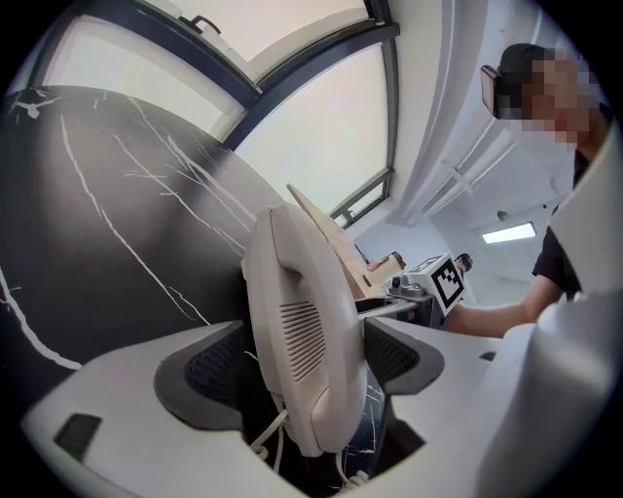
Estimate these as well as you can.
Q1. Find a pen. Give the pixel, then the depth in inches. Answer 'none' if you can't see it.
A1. none

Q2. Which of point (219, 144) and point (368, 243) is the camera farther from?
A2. point (368, 243)

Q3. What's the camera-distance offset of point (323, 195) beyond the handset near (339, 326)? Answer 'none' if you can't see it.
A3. approx. 58.7 in

